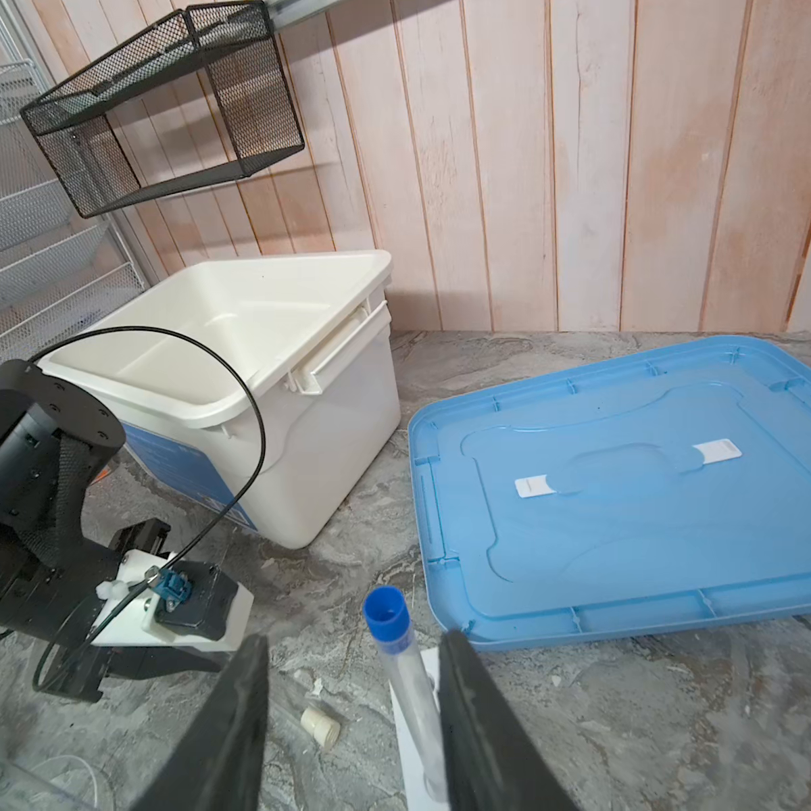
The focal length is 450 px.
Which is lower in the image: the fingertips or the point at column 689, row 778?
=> the point at column 689, row 778
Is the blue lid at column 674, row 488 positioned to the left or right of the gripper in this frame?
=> right
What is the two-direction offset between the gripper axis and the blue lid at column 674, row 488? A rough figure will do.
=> 25 centimetres to the right / 12 centimetres down
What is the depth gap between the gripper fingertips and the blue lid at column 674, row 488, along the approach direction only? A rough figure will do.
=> 21 centimetres
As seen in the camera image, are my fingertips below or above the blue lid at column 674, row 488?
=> below
